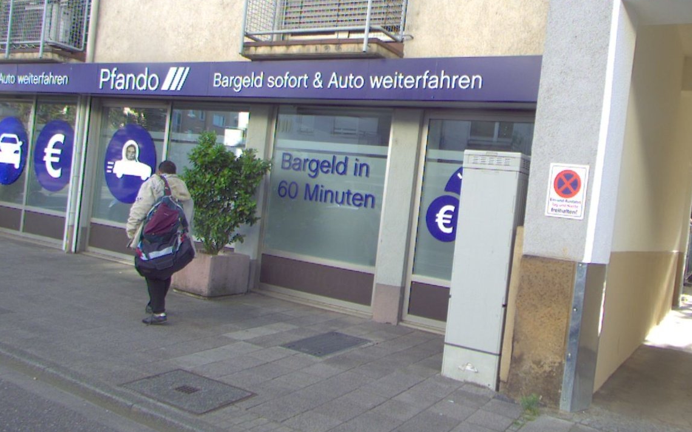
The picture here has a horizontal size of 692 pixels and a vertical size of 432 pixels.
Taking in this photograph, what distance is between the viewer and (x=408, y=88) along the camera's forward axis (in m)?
6.34

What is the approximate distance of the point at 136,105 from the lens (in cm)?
970

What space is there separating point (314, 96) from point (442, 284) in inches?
101

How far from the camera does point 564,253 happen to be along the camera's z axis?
446 cm

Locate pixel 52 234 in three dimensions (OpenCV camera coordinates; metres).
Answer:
(-4.90, 0.31, 10.70)

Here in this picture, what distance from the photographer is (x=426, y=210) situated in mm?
6976

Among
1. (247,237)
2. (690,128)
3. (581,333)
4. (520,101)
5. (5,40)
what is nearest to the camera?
(581,333)

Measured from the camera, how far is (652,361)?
6577 mm

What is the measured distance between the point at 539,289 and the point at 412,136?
2828 mm

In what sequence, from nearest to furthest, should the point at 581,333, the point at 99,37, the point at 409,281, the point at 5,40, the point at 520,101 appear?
the point at 581,333, the point at 520,101, the point at 409,281, the point at 99,37, the point at 5,40

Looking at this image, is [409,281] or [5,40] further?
[5,40]

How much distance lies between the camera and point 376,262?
7.10 m

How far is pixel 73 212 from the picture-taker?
10.1 meters

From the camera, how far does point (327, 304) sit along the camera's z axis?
748 cm

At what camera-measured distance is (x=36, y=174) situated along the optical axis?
437 inches

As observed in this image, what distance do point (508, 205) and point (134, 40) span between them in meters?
7.14

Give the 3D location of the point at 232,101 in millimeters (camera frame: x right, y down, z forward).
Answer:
(-1480, -1462, 8204)

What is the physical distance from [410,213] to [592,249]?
2729mm

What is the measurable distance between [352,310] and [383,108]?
2363mm

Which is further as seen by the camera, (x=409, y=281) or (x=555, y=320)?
(x=409, y=281)

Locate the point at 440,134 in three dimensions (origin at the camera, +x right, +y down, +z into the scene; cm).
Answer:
(116, -95, 720)

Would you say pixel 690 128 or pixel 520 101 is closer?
pixel 520 101

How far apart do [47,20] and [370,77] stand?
6236 mm
